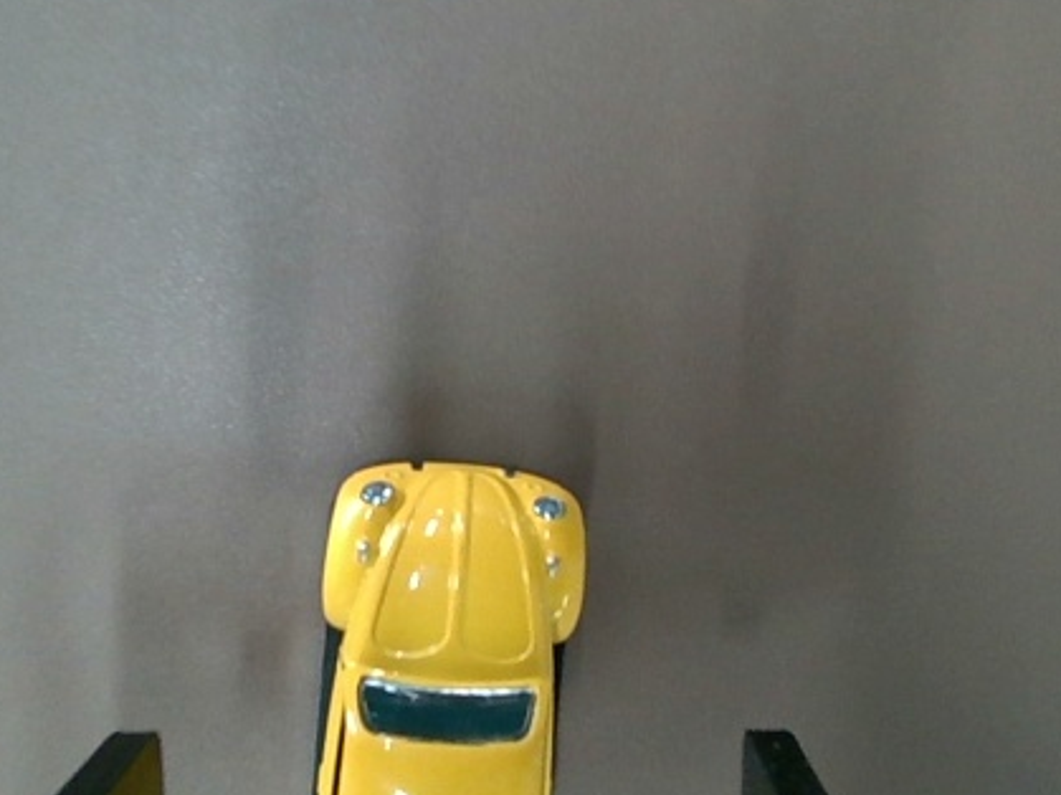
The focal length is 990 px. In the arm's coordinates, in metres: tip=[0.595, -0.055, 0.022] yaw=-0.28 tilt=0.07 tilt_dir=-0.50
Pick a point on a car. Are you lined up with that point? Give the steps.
Car: at (434, 735)
Spot straight below the gripper: (455, 749)
Gap right in the image ≈ -0.003 m
Gap up in the image ≈ 0.004 m
Image right, in the arm's axes = (cos(yaw), sin(yaw)) = (cos(-0.28), sin(-0.28)) = (0.961, -0.276)
Image up, in the arm's axes = (-sin(yaw), cos(yaw)) = (0.276, 0.961)
Move = gap right × image right + gap up × image up = -0.003 × (0.961, -0.276) + 0.004 × (0.276, 0.961) = (-0.002, 0.005) m
Target = tip + move = (0.595, -0.055) + (-0.002, 0.005) = (0.593, -0.050) m
Distance to move = √((-0.002)² + 0.005²) = 0.005 m
Lined up (within 0.02 m)? 0.005 < 0.02, so yes
